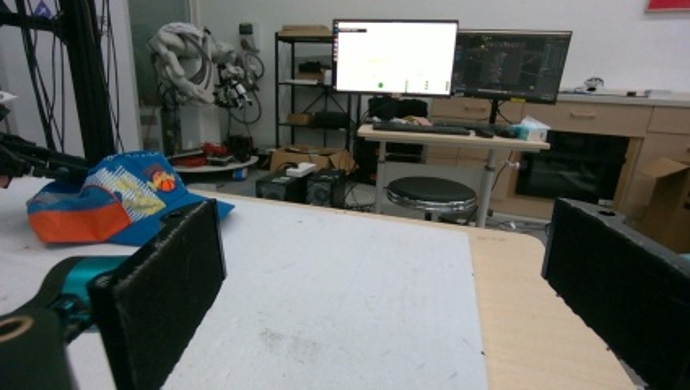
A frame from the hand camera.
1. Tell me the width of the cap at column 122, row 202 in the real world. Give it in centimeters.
About 10.9 cm
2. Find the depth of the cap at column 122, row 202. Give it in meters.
About 0.423 m
